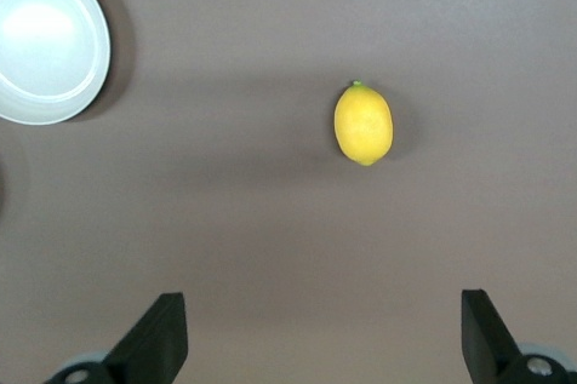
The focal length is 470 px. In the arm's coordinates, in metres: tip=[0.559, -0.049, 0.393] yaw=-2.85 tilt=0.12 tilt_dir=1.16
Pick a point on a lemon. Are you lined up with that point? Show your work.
Lemon: at (361, 113)
Where the gripper would land: (366, 118)
Gap right in the image ~ -0.005 m
Gap up in the image ~ 0.005 m
Image right, in the arm's axes = (cos(yaw), sin(yaw)) = (cos(-2.85), sin(-2.85)) = (-0.958, -0.287)
Image up, in the arm's axes = (-sin(yaw), cos(yaw)) = (0.287, -0.958)
Move = gap right * image right + gap up * image up = -0.005 * (-0.958, -0.287) + 0.005 * (0.287, -0.958) = (0.006, -0.003) m
Goal = tip + move = (0.559, -0.049) + (0.006, -0.003) = (0.565, -0.052) m
Distance to move = sqrt(0.006**2 + (-0.003)**2) = 0.007 m
Lined up (within 0.02 m)? 0.007 < 0.02, so yes
